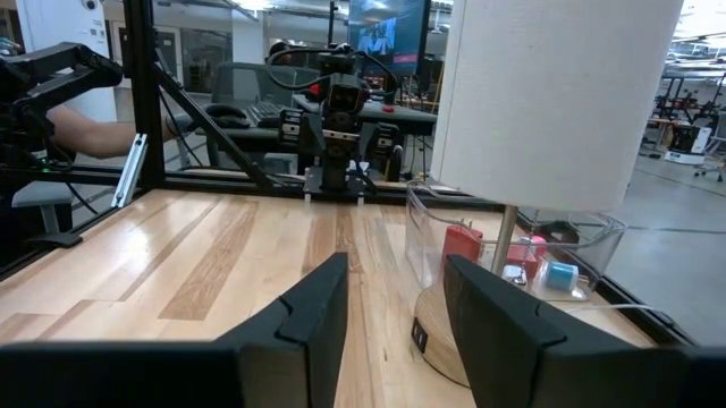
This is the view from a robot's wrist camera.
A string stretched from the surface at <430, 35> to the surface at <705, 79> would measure 536 centimeters.
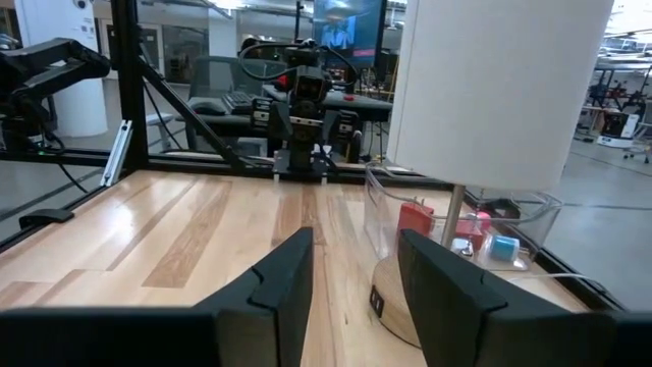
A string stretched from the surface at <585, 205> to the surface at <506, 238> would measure 353 centimeters.
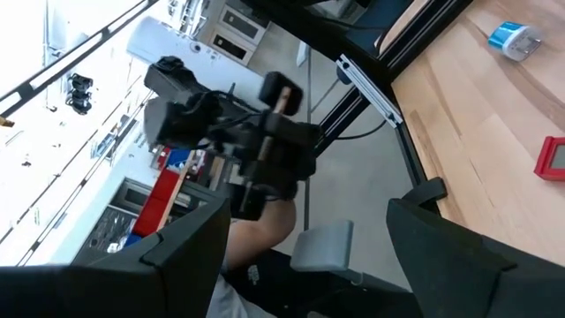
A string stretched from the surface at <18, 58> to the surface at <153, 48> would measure 136 centimeters.
